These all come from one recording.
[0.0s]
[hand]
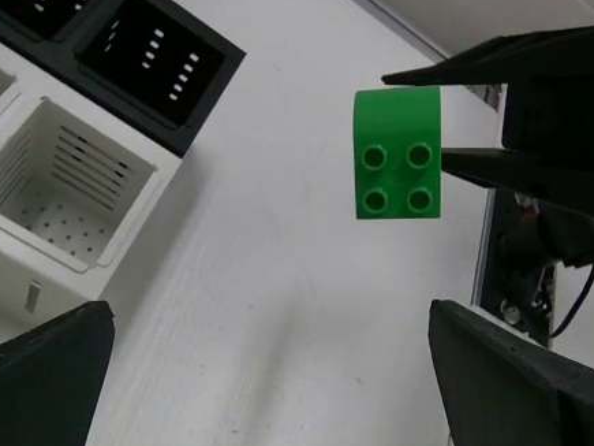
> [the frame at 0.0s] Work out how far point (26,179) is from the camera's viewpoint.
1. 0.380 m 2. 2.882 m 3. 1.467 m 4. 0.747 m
1
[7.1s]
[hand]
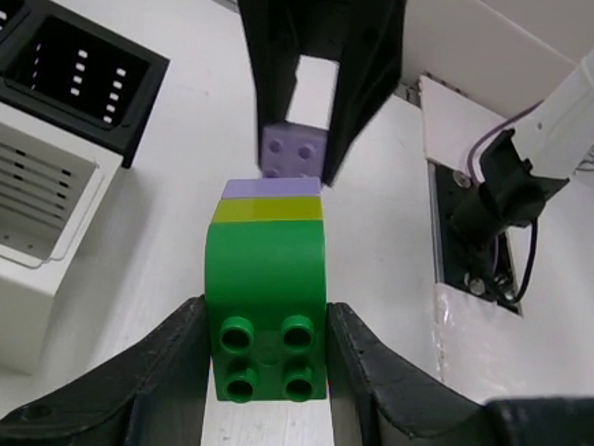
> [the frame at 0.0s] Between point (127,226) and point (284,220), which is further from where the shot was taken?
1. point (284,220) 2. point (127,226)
1
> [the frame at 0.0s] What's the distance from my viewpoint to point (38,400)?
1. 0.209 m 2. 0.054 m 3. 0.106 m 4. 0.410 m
3
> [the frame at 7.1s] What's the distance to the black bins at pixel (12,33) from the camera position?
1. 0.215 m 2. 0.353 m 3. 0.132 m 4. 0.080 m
2
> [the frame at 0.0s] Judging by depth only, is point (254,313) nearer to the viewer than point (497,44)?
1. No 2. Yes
1
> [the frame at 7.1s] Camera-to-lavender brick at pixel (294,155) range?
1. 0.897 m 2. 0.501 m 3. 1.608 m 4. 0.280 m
4
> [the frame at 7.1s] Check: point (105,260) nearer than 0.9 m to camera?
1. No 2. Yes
2
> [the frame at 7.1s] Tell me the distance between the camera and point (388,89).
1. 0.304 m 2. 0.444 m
1
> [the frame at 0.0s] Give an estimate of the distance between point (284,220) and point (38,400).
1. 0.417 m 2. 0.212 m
1
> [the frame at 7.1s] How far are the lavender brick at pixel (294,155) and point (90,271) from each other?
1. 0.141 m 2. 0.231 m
2
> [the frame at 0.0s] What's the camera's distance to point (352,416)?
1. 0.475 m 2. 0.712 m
1
